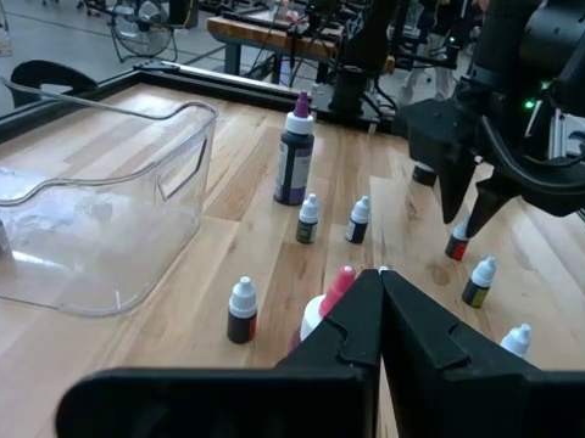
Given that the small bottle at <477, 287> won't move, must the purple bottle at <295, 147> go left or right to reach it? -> Right
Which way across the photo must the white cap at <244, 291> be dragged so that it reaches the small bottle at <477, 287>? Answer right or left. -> Right
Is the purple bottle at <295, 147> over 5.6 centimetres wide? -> No
